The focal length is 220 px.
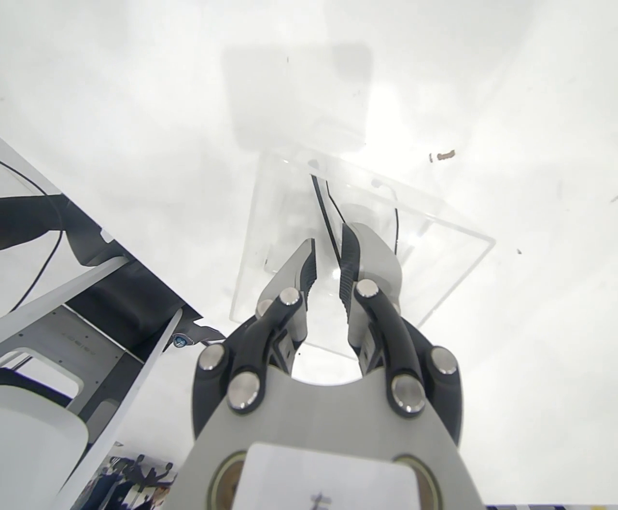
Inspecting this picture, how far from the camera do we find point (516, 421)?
0.210 metres

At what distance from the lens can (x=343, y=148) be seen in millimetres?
111

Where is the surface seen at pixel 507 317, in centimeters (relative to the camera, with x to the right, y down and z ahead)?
(12.7, 5.5, 15.1)

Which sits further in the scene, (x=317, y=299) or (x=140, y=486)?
(x=140, y=486)

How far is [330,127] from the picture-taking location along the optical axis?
10.6cm

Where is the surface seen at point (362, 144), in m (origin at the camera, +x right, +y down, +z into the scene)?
(0.018, -0.048, 0.108)

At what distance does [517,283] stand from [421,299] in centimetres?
5.8

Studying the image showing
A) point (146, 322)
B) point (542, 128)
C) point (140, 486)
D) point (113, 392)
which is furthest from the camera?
point (140, 486)

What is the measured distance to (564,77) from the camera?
3.49 inches

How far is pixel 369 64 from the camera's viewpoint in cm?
9.3

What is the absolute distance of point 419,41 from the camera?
88mm

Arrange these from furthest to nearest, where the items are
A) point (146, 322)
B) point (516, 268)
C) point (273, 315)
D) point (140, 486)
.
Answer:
point (140, 486)
point (146, 322)
point (516, 268)
point (273, 315)

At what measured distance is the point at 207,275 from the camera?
0.527 ft

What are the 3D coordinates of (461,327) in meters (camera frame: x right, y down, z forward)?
(0.100, 0.066, 0.160)

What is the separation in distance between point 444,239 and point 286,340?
0.105m

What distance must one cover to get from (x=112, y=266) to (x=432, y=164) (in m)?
0.697

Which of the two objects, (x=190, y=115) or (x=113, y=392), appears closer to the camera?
(x=190, y=115)

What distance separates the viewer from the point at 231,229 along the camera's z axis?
140 mm

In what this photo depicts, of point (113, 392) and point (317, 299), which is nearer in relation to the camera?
point (317, 299)

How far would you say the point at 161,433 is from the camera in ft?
6.605

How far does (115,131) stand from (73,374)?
1.921 ft

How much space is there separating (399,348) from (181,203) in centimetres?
14.4

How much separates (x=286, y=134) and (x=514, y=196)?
0.123m
